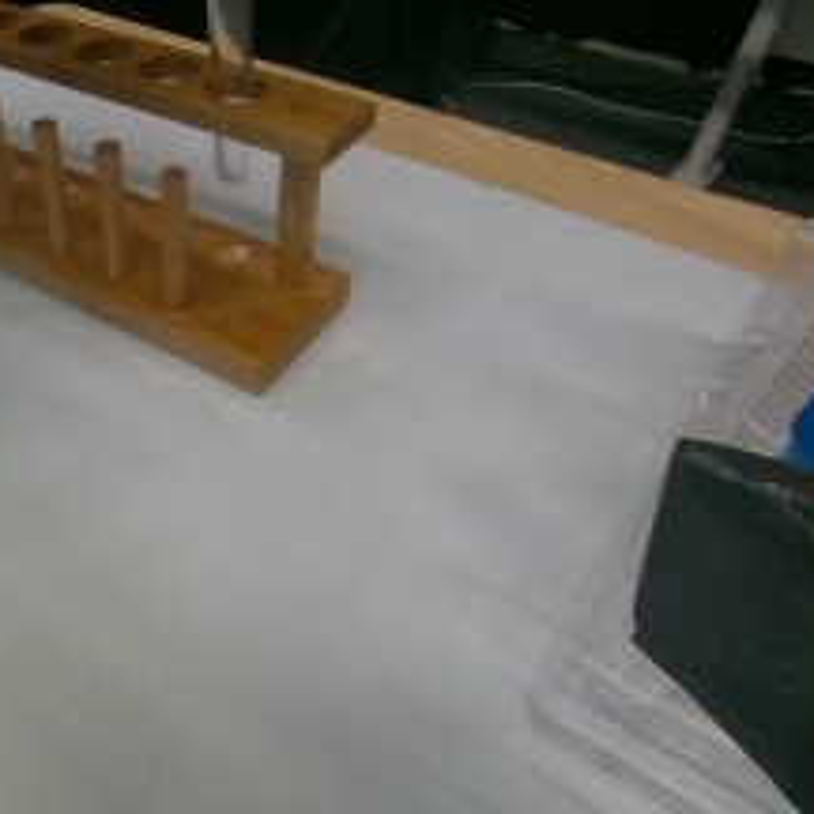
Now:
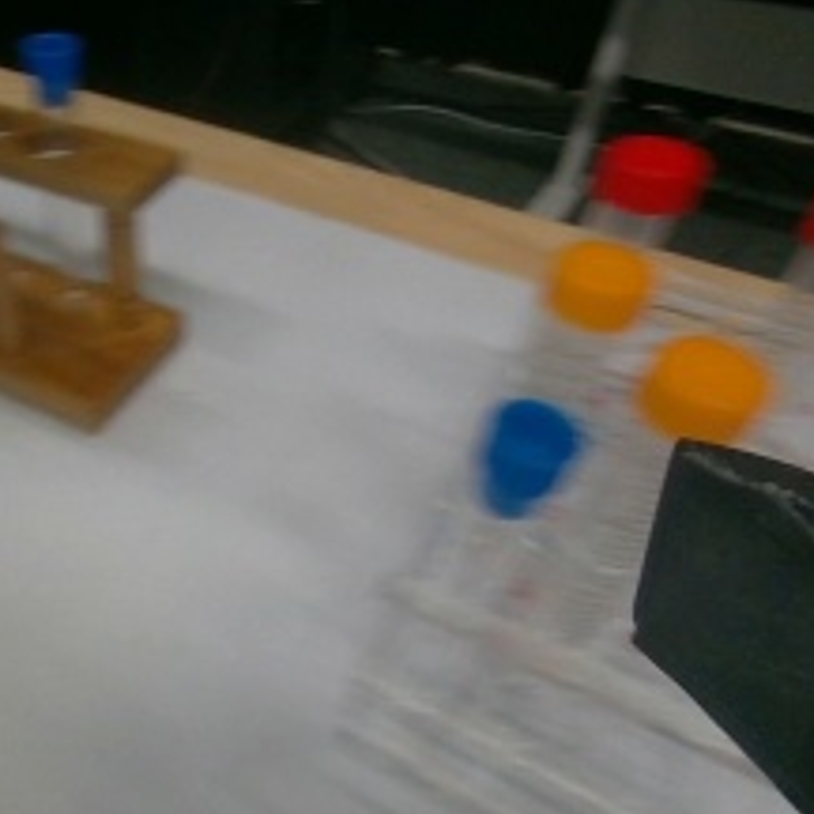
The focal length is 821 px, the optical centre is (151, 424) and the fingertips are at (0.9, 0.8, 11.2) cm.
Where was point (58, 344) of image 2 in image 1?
[223, 301]
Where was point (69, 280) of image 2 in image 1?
[233, 235]
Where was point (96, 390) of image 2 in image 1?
[264, 349]
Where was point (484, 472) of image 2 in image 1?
[792, 450]
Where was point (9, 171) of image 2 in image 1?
[189, 117]
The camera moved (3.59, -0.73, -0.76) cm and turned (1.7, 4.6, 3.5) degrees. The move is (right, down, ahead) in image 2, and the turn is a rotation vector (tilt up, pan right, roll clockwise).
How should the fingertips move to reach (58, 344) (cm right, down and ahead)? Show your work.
In image 1: (223, 301)
Lens distortion: small
Corrected for the turn = (223, 301) rotated by (-1.7, -4.6, -3.5) degrees = (150, 324)
Shift in x = 150 − 58 = 92 px
Pixels from centre = 150 − 151 = -1 px
Depth = (focal length × move right − pixels from centre × move ahead) ÷ shift = (821 × 3.59 − (-1) × (-0.76)) ÷ 92 = (2947.39 − 0.76) ÷ 92 = 2946.63 ÷ 92 = 32.0 cm
Right of the camera = (x − centre x) × depth ÷ focal length = (58 − 151) × 32.0 ÷ 821 = -3.6 cm
Down from the camera = (y − centre y) × depth ÷ focal length = (344 − 424) × 32.0 ÷ 821 = -3.1 cm
Offset = (right, down, depth) − fingertips = (-3.6, -3.1, 32.0) − (0.9, 0.8, 11.2) = (-4.5, -3.9, 20.8) cm
If I closed now, would that point be between the fingertips? no
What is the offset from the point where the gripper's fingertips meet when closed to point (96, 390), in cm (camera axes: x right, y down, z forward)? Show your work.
In image 1: (264, 349)
Lens distortion: small
Corrected for the turn = (264, 349) rotated by (-1.7, -4.6, -3.5) degrees = (193, 369)
Shift in x = 193 − 96 = 97 px
Pixels from centre = 193 − 151 = 42 px
Depth = (focal length × move right − pixels from centre × move ahead) ÷ shift = (821 × 3.59 − 42 × (-0.76)) ÷ 97 = (2947.39 − (-31.92)) ÷ 97 = 2979.31 ÷ 97 = 30.7 cm
Right of the camera = (x − centre x) × depth ÷ focal length = (96 − 151) × 30.7 ÷ 821 = -2.1 cm
Down from the camera = (y − centre y) × depth ÷ focal length = (390 − 424) × 30.7 ÷ 821 = -1.3 cm
Offset = (right, down, depth) − fingertips = (-2.1, -1.3, 30.7) − (0.9, 0.8, 11.2) = (-3.0, -2.1, 19.5) cm
If I closed now, would that point be between the fingertips? no
